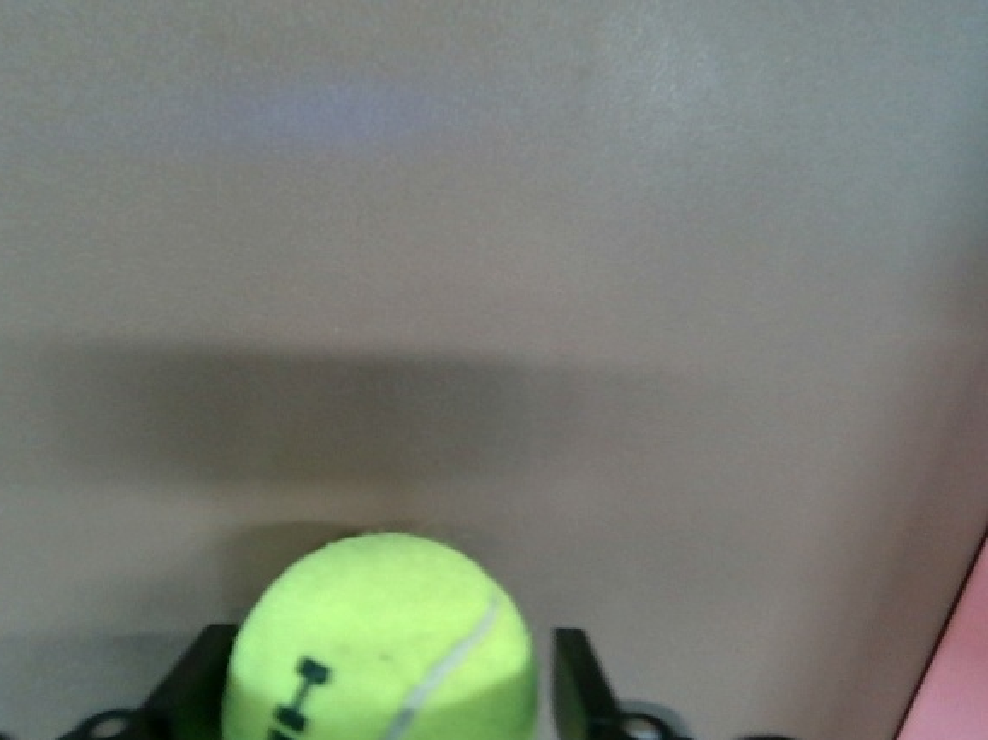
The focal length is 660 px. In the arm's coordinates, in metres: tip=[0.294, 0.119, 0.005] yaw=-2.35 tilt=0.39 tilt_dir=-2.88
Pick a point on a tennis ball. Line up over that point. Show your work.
Tennis ball: at (382, 684)
Spot straight below the gripper: (401, 653)
Gap right in the picture ~ -0.014 m
Gap up in the picture ~ 0.024 m, after correcting for the viewing angle (in raw pixels, the point is below the landing spot)
Picture right, in the arm's axes = (cos(yaw), sin(yaw)) = (cos(-2.35), sin(-2.35)) = (-0.703, -0.711)
Picture up, in the arm's axes = (-sin(yaw), cos(yaw)) = (0.711, -0.703)
Move = gap right * picture right + gap up * picture up = -0.014 * (-0.703, -0.711) + 0.024 * (0.711, -0.703) = (0.027, -0.007) m
Target = tip + move = (0.294, 0.119) + (0.027, -0.007) = (0.321, 0.112) m
Distance to move = sqrt(0.027**2 + (-0.007)**2) = 0.028 m
Lined up already (within 0.02 m)? 0.028 >= 0.02, so no
